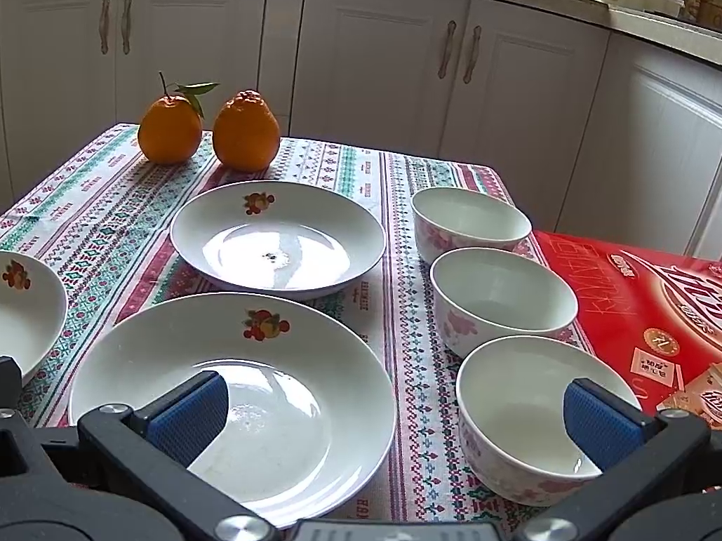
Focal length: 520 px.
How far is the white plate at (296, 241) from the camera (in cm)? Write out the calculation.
Actual span ~ 18.2 cm
Opposite edges: (173, 221), (382, 254)
Span in the image = sqrt((382 - 173)**2 + (254 - 221)**2) = 212 px
Distance from the camera = focal length * actual span / span in the image = 520 * 18.2 / 212 = 44.6 cm
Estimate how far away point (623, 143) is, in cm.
112.3
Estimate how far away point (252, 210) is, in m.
0.492
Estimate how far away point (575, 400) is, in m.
0.125
